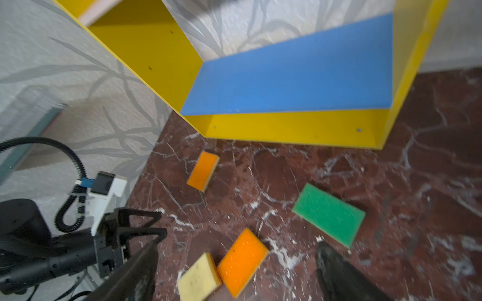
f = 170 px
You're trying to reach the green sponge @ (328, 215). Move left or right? right
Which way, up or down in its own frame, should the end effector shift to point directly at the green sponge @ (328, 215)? down
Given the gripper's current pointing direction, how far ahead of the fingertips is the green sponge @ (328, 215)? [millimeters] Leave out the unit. 189
